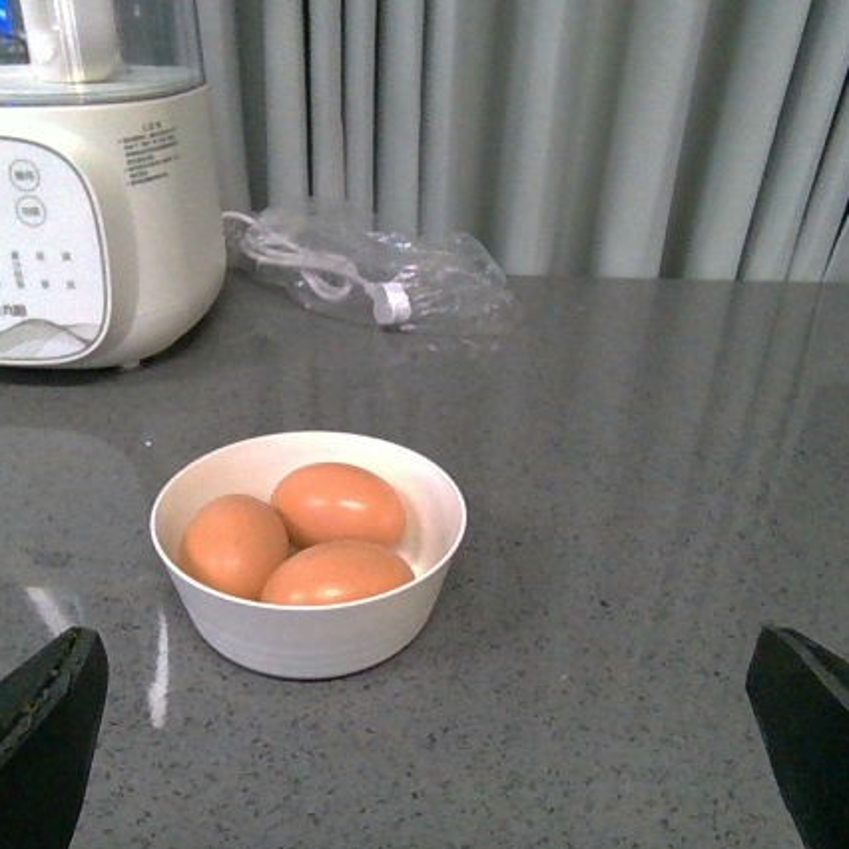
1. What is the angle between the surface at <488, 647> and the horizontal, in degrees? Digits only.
0
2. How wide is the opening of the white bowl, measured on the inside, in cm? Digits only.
10.9
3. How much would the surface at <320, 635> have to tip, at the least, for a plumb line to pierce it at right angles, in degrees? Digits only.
75
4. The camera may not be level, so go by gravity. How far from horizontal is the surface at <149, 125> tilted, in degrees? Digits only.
86
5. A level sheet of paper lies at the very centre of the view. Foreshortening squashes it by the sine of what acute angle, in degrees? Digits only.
27
